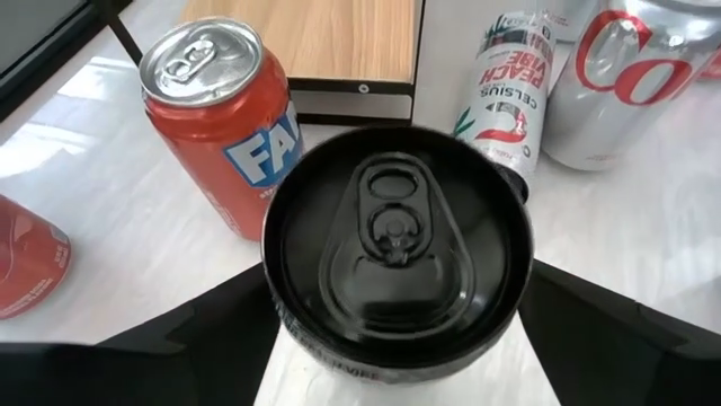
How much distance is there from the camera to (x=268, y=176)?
17.7 centimetres

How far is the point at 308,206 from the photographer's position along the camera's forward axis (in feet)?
0.285

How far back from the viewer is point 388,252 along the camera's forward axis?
3.07 inches

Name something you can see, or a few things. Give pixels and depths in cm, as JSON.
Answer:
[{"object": "black can", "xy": [393, 244], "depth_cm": 7.8}, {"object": "Fanta can", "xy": [220, 113], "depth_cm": 13.9}]

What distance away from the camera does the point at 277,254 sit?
8.0 cm

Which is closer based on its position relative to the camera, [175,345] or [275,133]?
[175,345]

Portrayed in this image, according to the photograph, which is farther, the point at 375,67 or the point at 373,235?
the point at 375,67

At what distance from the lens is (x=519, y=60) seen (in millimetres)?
239

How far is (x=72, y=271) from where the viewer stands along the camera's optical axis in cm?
23.1

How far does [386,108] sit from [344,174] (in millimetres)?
196

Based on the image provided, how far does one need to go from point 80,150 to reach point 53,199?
0.046 m

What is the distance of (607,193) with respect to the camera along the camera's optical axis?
25.2 centimetres

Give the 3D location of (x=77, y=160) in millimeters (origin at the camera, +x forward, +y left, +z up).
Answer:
(279, 222, 36)

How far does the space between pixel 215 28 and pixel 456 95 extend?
20.5cm

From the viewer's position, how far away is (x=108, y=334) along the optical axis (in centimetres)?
21.1

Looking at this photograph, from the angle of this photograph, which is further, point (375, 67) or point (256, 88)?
point (375, 67)

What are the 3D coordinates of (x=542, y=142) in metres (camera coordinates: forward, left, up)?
(0.261, -0.128, 0.047)
